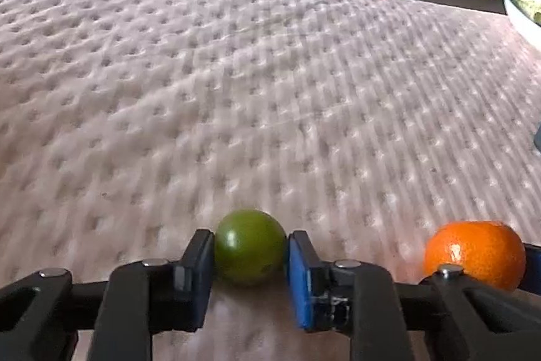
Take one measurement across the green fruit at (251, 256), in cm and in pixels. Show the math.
Actual span ≈ 2.7 cm
Endpoints: (251, 209), (251, 286)
Apparent span = 286 - 209 = 77 px
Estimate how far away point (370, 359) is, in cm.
6.5
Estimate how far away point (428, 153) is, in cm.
24.3
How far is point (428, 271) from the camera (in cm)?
16.0
